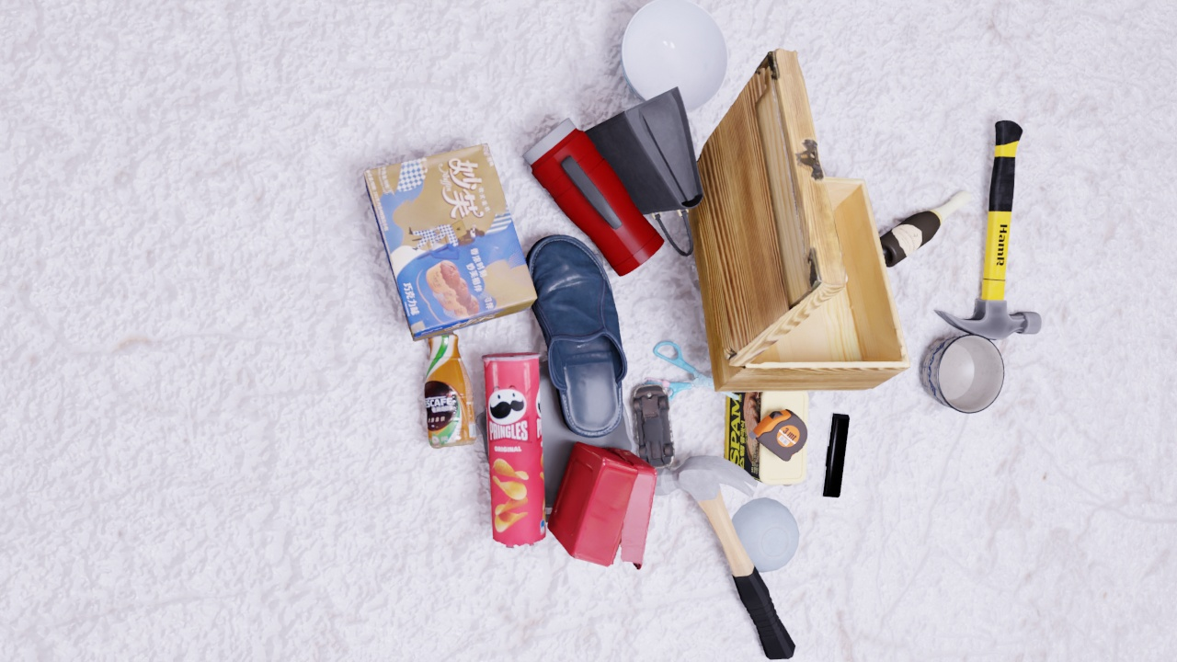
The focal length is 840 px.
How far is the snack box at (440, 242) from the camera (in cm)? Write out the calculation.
Edge pixels: (425, 157), (476, 323)
Physical size across the line of sight ≈ 21.1 cm
Size in pixels = sqrt((476 - 425)^2 + (323 - 157)^2) = 174 px
Distance from the camera = focal length * physical size / size in pixels = 840 * 21.1 / 174 = 101.9 cm
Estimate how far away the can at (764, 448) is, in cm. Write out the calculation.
Edge pixels: (767, 391), (767, 484)
Physical size across the line of sight ≈ 12.5 cm
Size in pixels = 484 - 391 = 93 px
Distance from the camera = focal length * physical size / size in pixels = 840 * 12.5 / 93 = 112.9 cm
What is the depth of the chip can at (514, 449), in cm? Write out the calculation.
Edge pixels: (510, 353), (518, 545)
Physical size across the line of sight ≈ 23.8 cm
Size in pixels = sqrt((518 - 510)^2 + (545 - 353)^2) = 192 px
Distance from the camera = focal length * physical size / size in pixels = 840 * 23.8 / 192 = 104.1 cm
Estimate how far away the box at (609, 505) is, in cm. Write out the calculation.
Edge pixels: (614, 448), (593, 563)
Physical size across the line of sight ≈ 14.3 cm
Size in pixels = sqrt((614 - 593)^2 + (563 - 448)^2) = 117 px
Distance from the camera = focal length * physical size / size in pixels = 840 * 14.3 / 117 = 102.7 cm
